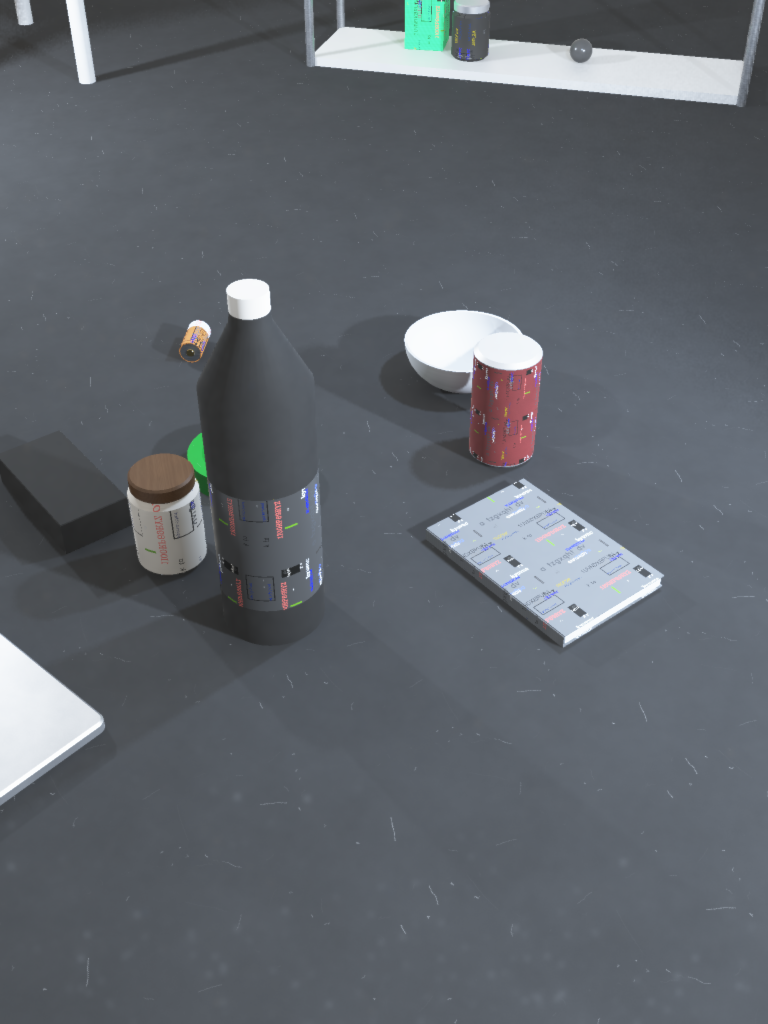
Which one is closer up, the bowl at pixel x=450, y=346 or the spot at pixel x=56, y=11? Reply in plain English. The bowl at pixel x=450, y=346 is closest.
Report the depth value at the bottle at pixel x=262, y=474. Reply in plain English. 0.89 m from the camera.
What's the straight distance from the book at pixel x=544, y=561 over to the bowl at pixel x=450, y=346? Reply in plain English. Just about 0.38 m.
Estimate the distance from the camera to the box at pixel x=64, y=491. Reply in plain English. That's 1.11 m.
Give the 3D distance separating the spot at pixel x=250, y=926 and the box at pixel x=64, y=491. Reply in plain English. 0.48 m
What distance separates the book at pixel x=544, y=561 from the camera? Reply in plain English. I'd estimate 1.07 m.
Is the spot at pixel x=93, y=526 nearer the camera than the spot at pixel x=250, y=926 is? Write 1 for yes and 0 for no. 0
is the spot at pixel x=116, y=502 further away than 0.6 m from cam
Write 1 for yes and 0 for no. 1
